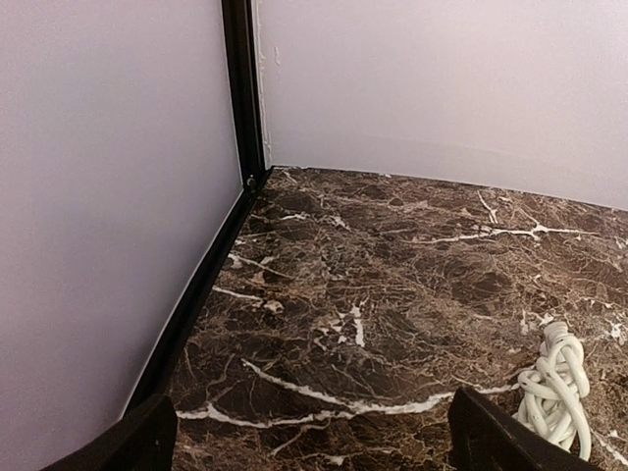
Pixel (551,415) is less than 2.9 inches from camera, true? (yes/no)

no

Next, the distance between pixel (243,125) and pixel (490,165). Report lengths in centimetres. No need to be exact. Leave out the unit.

35

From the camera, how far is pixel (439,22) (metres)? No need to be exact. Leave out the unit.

0.33

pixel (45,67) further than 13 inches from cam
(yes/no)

no

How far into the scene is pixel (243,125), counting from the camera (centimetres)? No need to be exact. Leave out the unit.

44

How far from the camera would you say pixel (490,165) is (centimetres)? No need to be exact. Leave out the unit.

43

